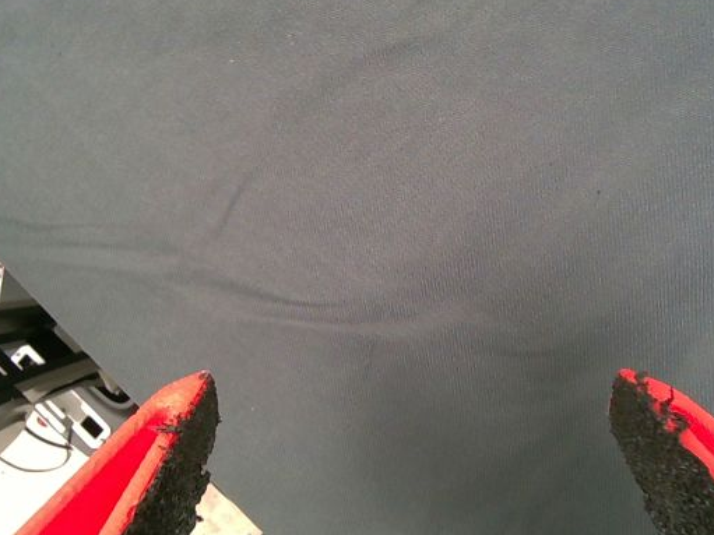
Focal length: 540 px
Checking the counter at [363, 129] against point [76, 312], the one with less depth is the counter at [363, 129].
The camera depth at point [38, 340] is 701 mm.
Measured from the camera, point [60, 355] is 696 mm away.
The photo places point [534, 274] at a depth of 185 mm.
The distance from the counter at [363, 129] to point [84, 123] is 109 mm.
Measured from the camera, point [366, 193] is 192 mm away.
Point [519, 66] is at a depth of 174 mm.
